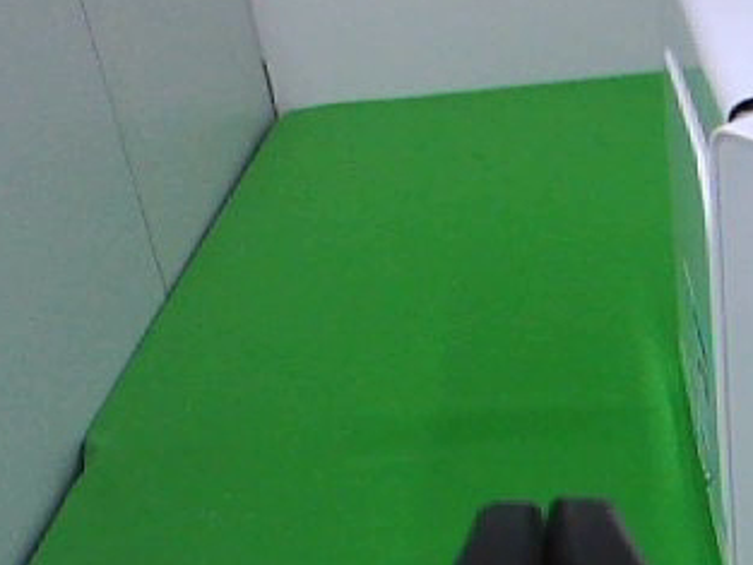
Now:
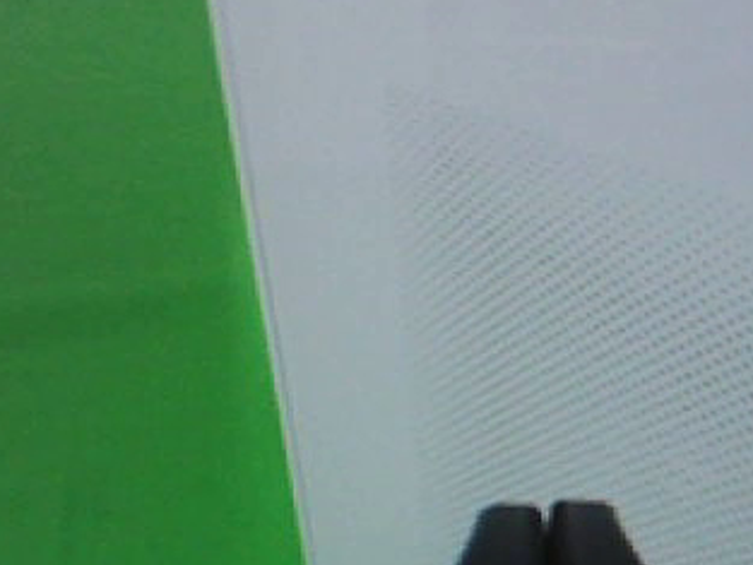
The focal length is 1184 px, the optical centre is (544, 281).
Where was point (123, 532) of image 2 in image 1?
out of view
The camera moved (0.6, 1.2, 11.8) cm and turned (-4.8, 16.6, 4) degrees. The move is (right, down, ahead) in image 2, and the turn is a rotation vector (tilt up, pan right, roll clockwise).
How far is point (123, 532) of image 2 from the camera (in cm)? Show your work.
Match in image 1: out of view, so can't triangulate
Depth ≈ 36.8 cm
